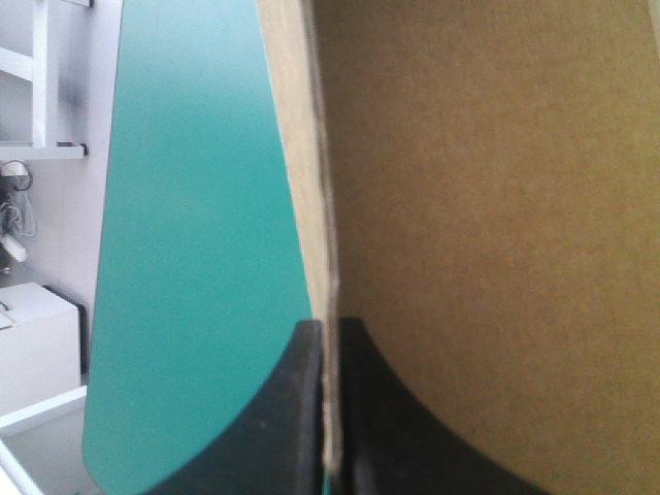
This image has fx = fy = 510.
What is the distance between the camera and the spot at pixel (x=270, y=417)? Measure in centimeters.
7.8
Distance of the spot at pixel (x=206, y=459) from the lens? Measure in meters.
0.067
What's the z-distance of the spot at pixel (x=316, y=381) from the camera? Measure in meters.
0.089
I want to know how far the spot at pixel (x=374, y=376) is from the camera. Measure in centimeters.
8.9
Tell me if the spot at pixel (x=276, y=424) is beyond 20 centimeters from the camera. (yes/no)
No.
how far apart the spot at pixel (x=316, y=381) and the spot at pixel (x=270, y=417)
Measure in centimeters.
1.3
